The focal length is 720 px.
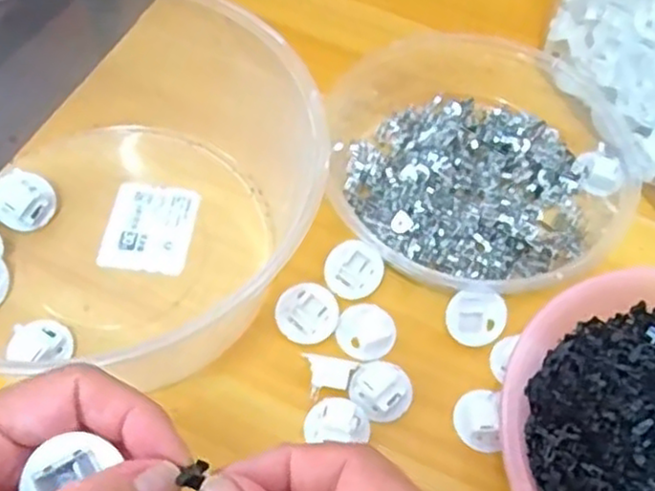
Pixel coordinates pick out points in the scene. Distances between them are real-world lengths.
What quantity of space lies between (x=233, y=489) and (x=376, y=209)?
254 mm

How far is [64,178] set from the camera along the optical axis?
1.398ft

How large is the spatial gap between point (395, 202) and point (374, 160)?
0.122 ft

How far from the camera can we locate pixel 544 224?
1.430 feet

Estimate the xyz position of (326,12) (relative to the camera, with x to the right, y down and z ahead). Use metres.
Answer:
(-0.001, -0.192, 0.591)

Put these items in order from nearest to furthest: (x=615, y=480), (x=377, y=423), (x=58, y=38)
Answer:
1. (x=615, y=480)
2. (x=377, y=423)
3. (x=58, y=38)

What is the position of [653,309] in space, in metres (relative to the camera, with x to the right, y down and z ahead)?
(0.180, 0.035, 0.393)

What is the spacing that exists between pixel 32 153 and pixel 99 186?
4.7 cm

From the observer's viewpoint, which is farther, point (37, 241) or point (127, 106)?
point (127, 106)

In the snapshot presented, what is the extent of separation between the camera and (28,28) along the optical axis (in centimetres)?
77.6

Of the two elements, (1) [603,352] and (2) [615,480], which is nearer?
(2) [615,480]

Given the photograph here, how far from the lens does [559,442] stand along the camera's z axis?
0.35 metres

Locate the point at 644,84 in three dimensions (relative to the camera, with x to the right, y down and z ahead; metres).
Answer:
(0.188, -0.096, 0.424)

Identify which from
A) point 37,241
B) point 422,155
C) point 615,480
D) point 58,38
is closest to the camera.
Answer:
point 615,480

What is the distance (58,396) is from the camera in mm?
211

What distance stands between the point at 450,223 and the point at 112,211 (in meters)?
0.20

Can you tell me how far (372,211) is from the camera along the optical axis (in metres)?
0.43

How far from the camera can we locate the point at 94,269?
1.335 feet

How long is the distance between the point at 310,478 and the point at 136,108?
0.34m

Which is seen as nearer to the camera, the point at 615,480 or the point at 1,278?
the point at 615,480

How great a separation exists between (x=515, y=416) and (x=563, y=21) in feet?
0.91

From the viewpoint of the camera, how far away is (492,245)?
16.66 inches

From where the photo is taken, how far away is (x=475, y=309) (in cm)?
39.1
